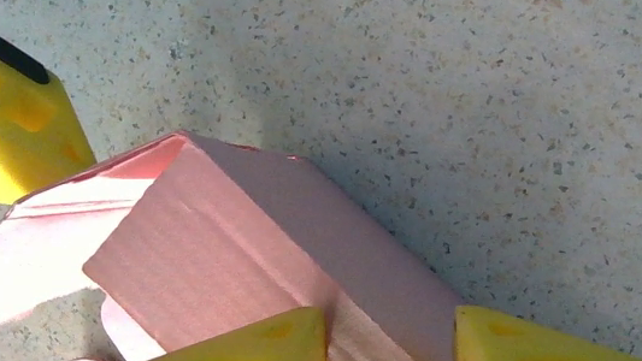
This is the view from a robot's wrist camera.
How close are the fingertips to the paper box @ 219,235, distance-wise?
It's 39 mm.
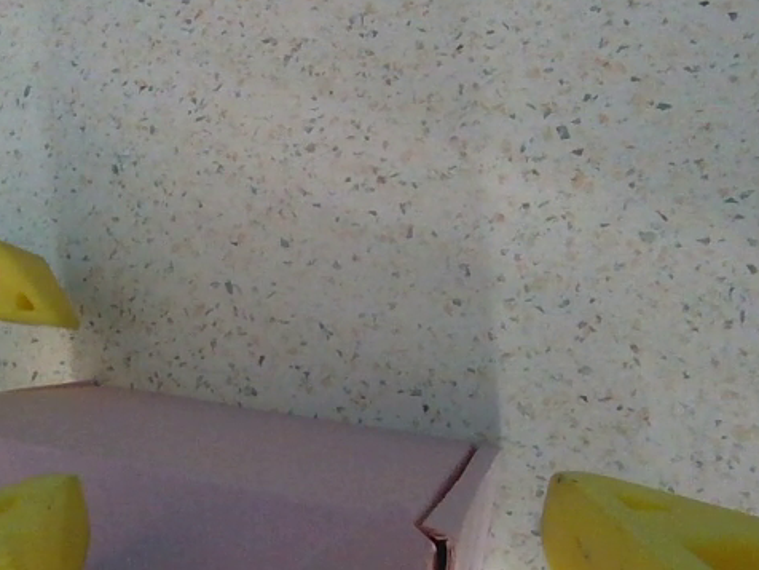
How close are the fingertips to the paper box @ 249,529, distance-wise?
It's 19 mm.
